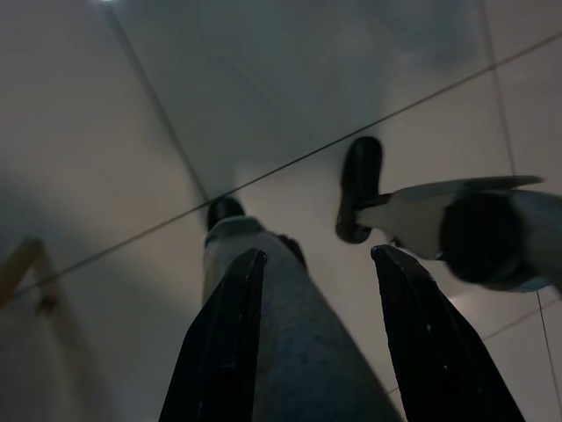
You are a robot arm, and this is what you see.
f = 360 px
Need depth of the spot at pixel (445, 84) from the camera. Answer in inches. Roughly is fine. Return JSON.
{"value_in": 26}
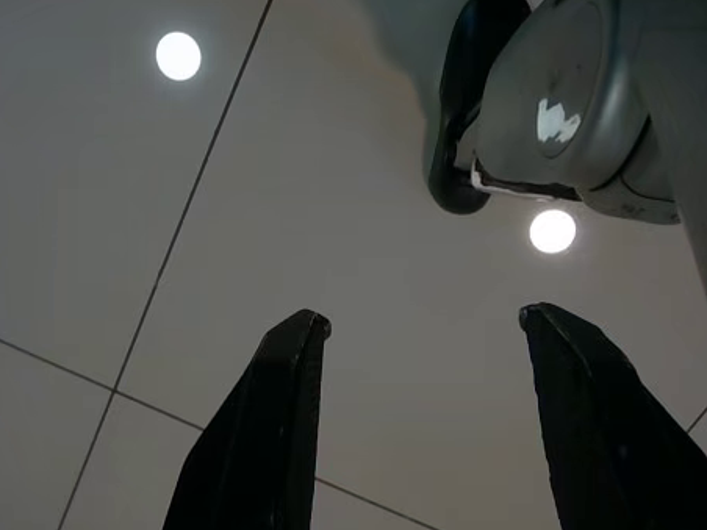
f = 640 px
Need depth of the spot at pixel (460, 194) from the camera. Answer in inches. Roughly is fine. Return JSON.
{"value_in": 23}
